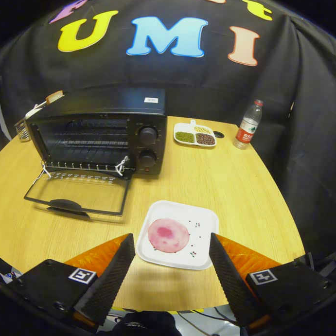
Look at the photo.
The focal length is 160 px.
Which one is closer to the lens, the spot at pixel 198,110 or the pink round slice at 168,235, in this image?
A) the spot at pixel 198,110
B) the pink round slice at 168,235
B
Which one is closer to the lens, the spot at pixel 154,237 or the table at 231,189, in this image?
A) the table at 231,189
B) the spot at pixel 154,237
B
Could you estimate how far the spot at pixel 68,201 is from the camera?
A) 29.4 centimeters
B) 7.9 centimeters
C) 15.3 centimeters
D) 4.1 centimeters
A
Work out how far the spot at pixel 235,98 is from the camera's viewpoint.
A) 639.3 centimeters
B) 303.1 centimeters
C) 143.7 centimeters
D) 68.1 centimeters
D
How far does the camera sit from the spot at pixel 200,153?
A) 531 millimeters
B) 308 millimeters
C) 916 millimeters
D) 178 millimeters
A
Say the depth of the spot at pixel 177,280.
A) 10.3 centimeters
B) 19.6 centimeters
B
